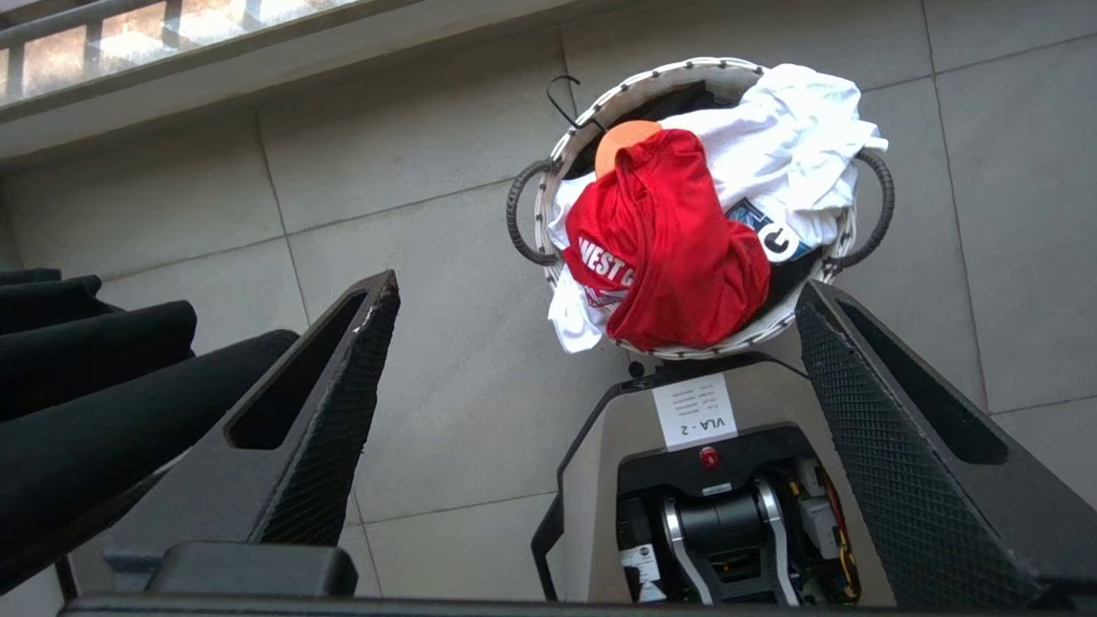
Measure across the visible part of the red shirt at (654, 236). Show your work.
Actual size: about 27.9 cm
Edge pixels: (602, 146), (716, 343)
Size in the image = sqrt((716 - 602)^2 + (343 - 146)^2) = 228 px
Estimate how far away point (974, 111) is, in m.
0.954
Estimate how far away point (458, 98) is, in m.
1.054
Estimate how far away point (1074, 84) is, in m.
0.932
